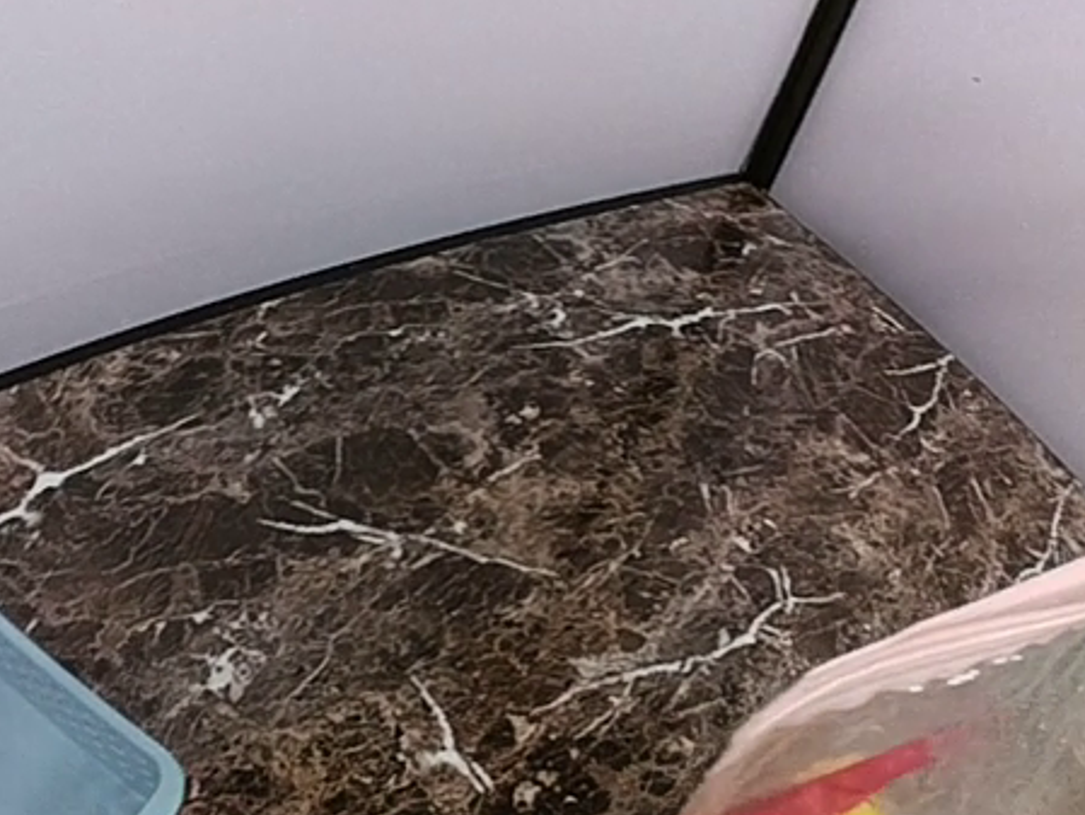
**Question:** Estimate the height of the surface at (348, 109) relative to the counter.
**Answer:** About 0.119 m.

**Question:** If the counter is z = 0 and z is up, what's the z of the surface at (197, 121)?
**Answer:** About 0.131 m.

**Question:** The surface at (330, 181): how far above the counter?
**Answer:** About 0.062 m.

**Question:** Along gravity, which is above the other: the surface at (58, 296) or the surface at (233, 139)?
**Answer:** The surface at (233, 139).

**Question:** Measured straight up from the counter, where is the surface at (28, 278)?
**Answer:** About 0.051 m.

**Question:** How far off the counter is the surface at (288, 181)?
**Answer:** About 0.070 m.

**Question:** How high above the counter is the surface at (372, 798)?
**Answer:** About 0.000 m.

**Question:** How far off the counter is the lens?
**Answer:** About 0.386 m.

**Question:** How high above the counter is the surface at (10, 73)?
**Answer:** About 0.191 m.

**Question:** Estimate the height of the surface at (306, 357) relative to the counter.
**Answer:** About 0.000 m.

